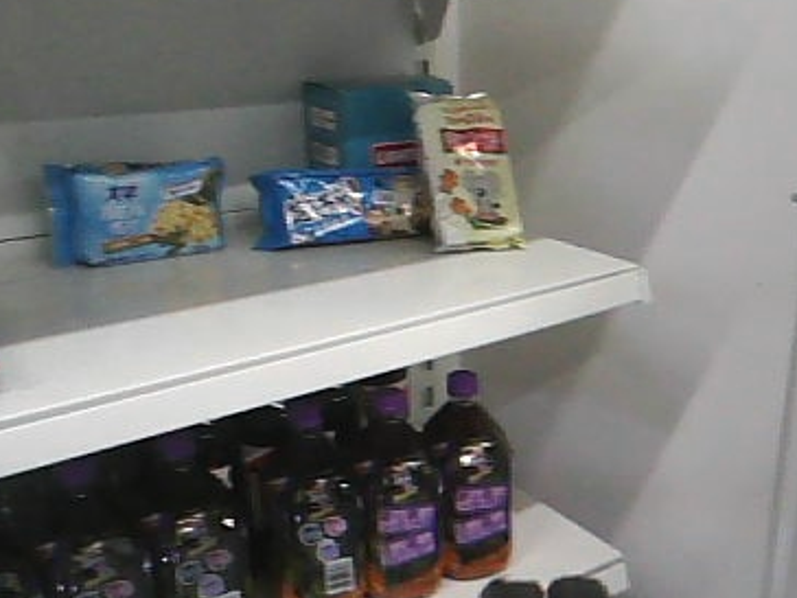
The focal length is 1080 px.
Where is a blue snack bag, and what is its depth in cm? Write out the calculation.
Pixel: (117, 213)
Edges: (133, 166), (137, 260)
Size in the image = √((137 - 133)² + (260 - 166)²) = 94 px
True size ≈ 8.6 cm
Distance = focal length × true size / size in the image = 1080 × 8.6 / 94 = 98.8 cm
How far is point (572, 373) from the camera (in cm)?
142.0
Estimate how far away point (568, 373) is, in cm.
142.8
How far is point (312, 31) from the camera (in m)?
1.11
